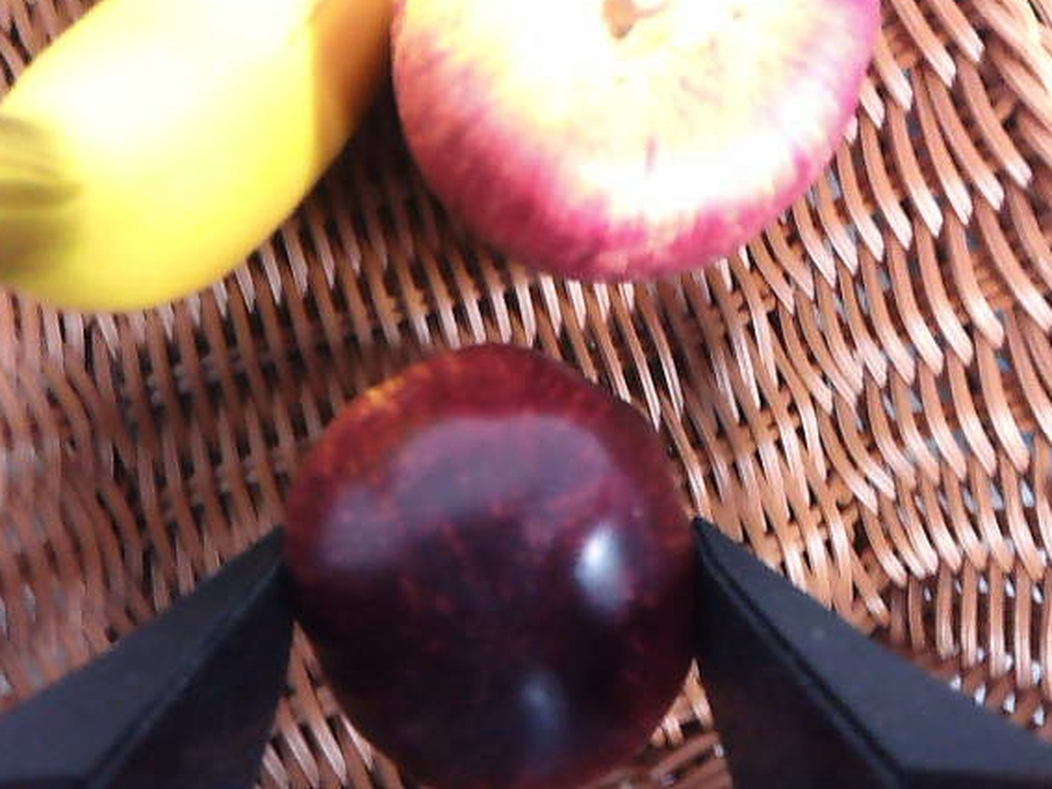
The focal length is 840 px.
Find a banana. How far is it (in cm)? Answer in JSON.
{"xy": [173, 125], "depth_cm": 10.5}
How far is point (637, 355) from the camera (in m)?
0.167
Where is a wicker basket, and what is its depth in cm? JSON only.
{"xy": [854, 385], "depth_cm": 15.9}
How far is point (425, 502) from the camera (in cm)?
9.6
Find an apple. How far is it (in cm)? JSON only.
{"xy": [631, 73], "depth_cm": 10.7}
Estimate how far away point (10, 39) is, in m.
0.163
